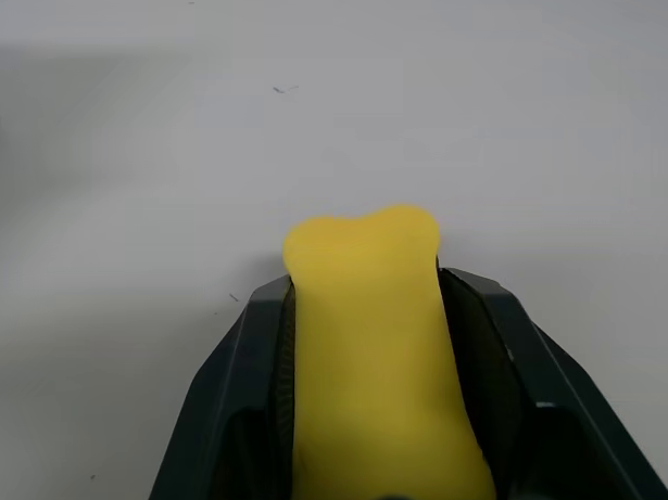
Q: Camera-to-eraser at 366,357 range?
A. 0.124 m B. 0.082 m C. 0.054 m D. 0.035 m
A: B
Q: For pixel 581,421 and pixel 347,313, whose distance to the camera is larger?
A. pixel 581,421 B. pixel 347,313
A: B
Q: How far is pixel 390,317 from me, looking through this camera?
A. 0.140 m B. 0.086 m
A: B
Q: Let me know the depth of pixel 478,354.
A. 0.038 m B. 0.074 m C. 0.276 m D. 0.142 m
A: B
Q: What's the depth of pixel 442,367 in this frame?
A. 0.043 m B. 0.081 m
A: B
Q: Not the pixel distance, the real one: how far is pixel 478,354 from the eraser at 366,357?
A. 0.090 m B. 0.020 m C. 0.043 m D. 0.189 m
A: B
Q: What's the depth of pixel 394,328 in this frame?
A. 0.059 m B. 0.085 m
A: B
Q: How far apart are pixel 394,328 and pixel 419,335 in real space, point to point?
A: 0.005 m
